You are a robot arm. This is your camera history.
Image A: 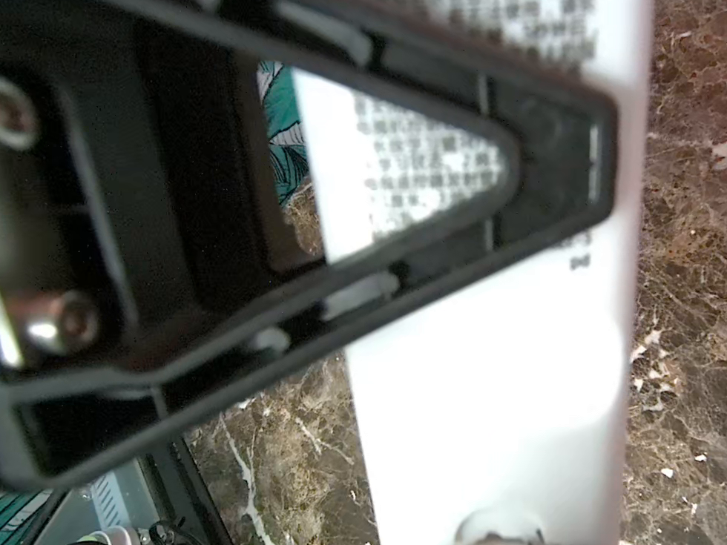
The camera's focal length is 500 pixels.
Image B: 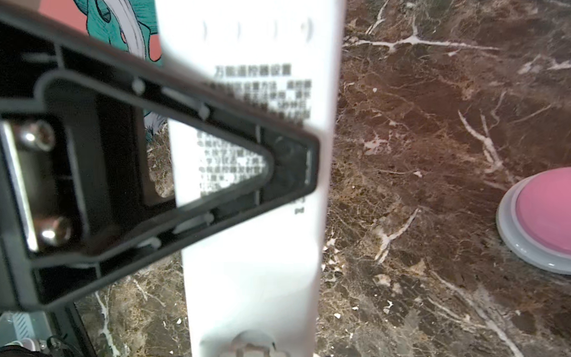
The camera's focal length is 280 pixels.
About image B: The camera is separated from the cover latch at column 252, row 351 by 9.4 cm.
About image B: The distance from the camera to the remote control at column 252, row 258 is 8.8 cm.
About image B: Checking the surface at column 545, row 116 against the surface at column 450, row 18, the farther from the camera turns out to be the surface at column 450, row 18.
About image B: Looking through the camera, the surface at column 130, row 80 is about 6.3 cm away.
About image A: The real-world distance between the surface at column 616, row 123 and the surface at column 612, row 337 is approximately 3.0 cm.
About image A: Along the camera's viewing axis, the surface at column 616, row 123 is 5.7 cm out.
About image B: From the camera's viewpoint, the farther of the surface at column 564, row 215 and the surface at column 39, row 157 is the surface at column 564, row 215.
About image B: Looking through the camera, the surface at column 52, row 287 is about 6.1 cm away.
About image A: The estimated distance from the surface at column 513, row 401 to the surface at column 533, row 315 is 1.4 cm.
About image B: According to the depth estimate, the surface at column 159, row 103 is 6.6 cm from the camera.
